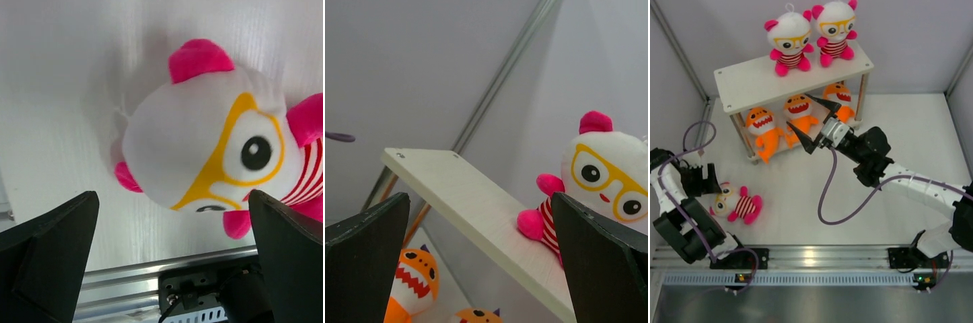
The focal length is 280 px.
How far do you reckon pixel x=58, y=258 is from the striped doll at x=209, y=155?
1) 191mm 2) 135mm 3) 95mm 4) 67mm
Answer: 3) 95mm
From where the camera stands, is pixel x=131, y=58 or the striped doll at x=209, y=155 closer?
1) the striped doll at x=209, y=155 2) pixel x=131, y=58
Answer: 1) the striped doll at x=209, y=155
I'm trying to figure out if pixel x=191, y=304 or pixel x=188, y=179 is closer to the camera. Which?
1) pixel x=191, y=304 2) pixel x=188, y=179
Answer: 2) pixel x=188, y=179
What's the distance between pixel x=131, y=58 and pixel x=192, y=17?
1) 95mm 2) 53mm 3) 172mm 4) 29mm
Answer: 2) 53mm
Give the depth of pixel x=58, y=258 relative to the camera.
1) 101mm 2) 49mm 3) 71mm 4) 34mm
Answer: 1) 101mm
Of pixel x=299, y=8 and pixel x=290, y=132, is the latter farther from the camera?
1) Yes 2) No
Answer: 2) No
